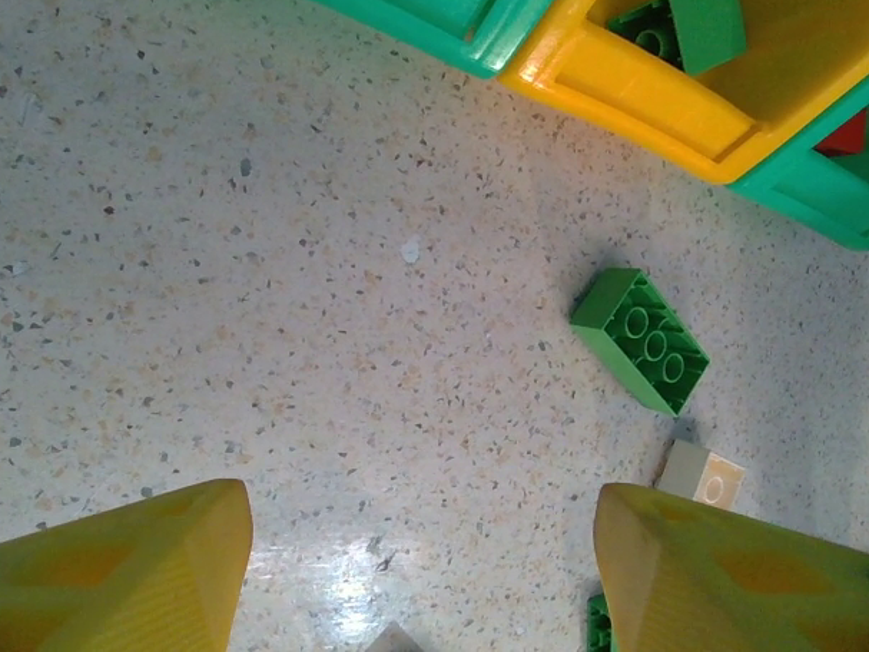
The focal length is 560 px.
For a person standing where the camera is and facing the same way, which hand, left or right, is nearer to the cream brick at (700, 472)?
right

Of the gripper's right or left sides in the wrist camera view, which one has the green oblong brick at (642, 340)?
right

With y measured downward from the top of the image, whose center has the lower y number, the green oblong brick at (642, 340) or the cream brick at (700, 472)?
the green oblong brick

